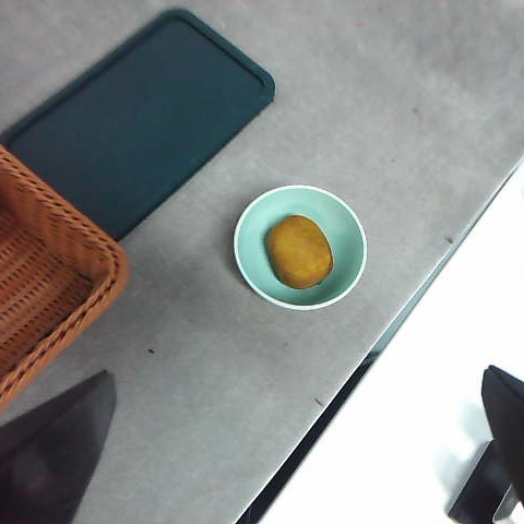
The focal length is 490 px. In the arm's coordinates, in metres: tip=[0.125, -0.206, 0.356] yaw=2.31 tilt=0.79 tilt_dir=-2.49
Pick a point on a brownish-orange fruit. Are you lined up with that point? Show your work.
Brownish-orange fruit: at (296, 242)
Spot straight below the gripper: (267, 457)
Offset right in the image ~ 0.020 m
Offset up in the image ~ 0.181 m
Image right, in the arm's axes = (cos(yaw), sin(yaw)) = (cos(2.31), sin(2.31)) = (-0.674, 0.739)
Image up, in the arm's axes = (-sin(yaw), cos(yaw)) = (-0.739, -0.674)
Move = offset right * image right + offset up * image up = 0.020 * (-0.674, 0.739) + 0.181 * (-0.739, -0.674) = (-0.147, -0.107) m
New position = tip + move = (0.125, -0.206) + (-0.147, -0.107) = (-0.022, -0.313) m
Length of the move = sqrt((-0.147)**2 + (-0.107)**2) = 0.182 m
Lined up (within 0.02 m)? 0.182 >= 0.02, so no
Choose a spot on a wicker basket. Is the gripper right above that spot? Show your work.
Wicker basket: at (38, 272)
Spot straight below the gripper: (267, 457)
Offset right in the image ~ -0.210 m
Offset up in the image ~ 0.155 m
Image right, in the arm's axes = (cos(yaw), sin(yaw)) = (cos(2.31), sin(2.31)) = (-0.674, 0.739)
Image up, in the arm's axes = (-sin(yaw), cos(yaw)) = (-0.739, -0.674)
Move = offset right * image right + offset up * image up = -0.210 * (-0.674, 0.739) + 0.155 * (-0.739, -0.674) = (0.027, -0.260) m
New position = tip + move = (0.125, -0.206) + (0.027, -0.260) = (0.152, -0.466) m
Length of the move = sqrt(0.027**2 + (-0.260)**2) = 0.261 m
Lined up (within 0.02 m)? 0.261 >= 0.02, so no
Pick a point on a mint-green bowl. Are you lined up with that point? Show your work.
Mint-green bowl: at (312, 202)
Spot straight below the gripper: (267, 457)
Offset right in the image ~ 0.036 m
Offset up in the image ~ 0.225 m
Image right, in the arm's axes = (cos(yaw), sin(yaw)) = (cos(2.31), sin(2.31)) = (-0.674, 0.739)
Image up, in the arm's axes = (-sin(yaw), cos(yaw)) = (-0.739, -0.674)
Move = offset right * image right + offset up * image up = 0.036 * (-0.674, 0.739) + 0.225 * (-0.739, -0.674) = (-0.191, -0.125) m
New position = tip + move = (0.125, -0.206) + (-0.191, -0.125) = (-0.066, -0.331) m
Length of the move = sqrt((-0.191)**2 + (-0.125)**2) = 0.228 m
Lined up (within 0.02 m)? 0.228 >= 0.02, so no
